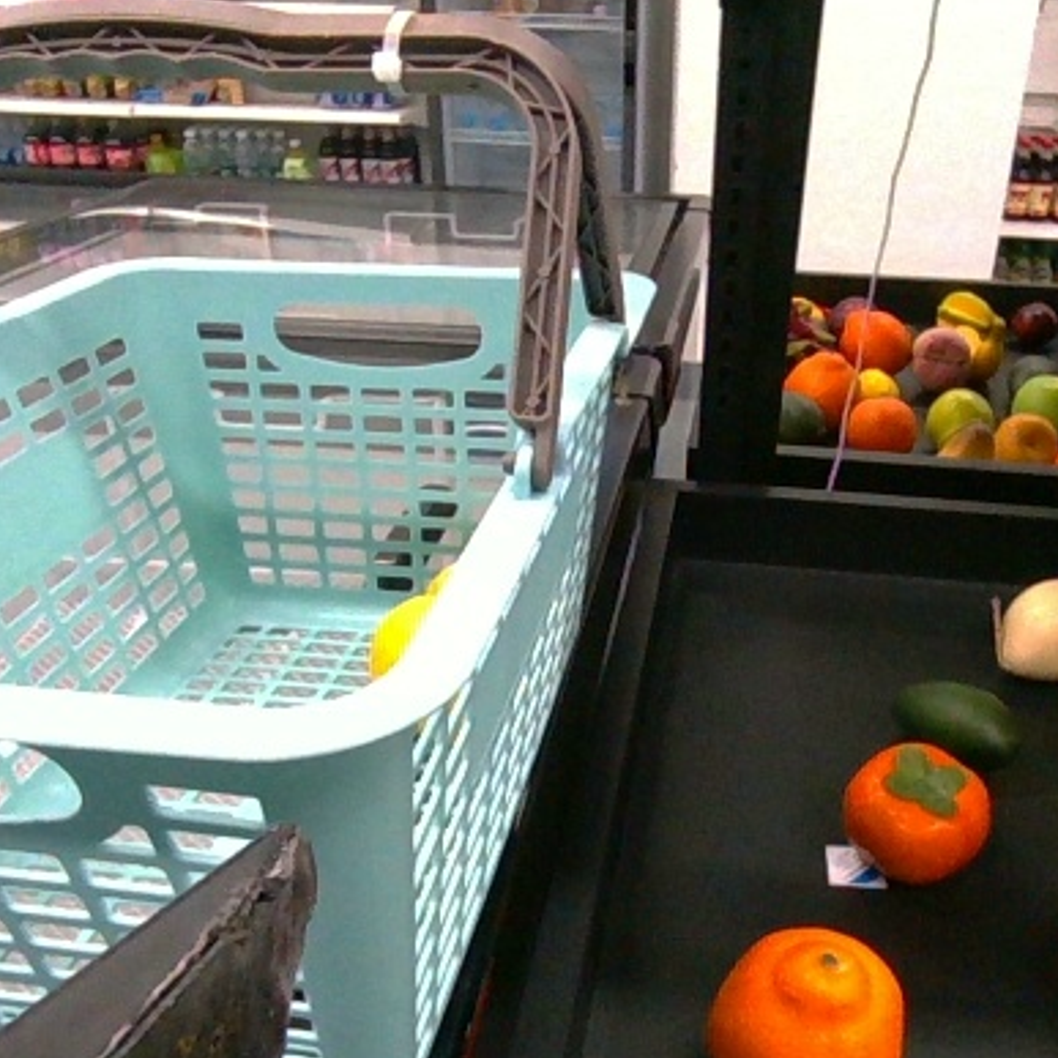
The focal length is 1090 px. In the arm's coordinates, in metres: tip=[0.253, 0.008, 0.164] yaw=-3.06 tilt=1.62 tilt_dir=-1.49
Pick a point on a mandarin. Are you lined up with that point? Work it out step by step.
Mandarin: pixel (807, 1029)
Where the gripper would land if it went straight down: below the picture
Gap right in the picture ~ 0.073 m
Gap up in the picture ~ 0.268 m
Picture right, in the arm's axes = (cos(yaw), sin(yaw)) = (cos(-3.06), sin(-3.06)) = (-0.997, -0.082)
Picture up, in the arm's axes = (-sin(yaw), cos(yaw)) = (0.082, -0.997)
Move = gap right * picture right + gap up * picture up = 0.073 * (-0.997, -0.082) + 0.268 * (0.082, -0.997) = (-0.051, -0.273) m
Goal = tip + move = (0.253, 0.008) + (-0.051, -0.273) = (0.202, -0.265) m
Length of the move = sqrt((-0.051)**2 + (-0.273)**2) = 0.278 m
Lined up (within 0.02 m)? 0.278 >= 0.02, so no
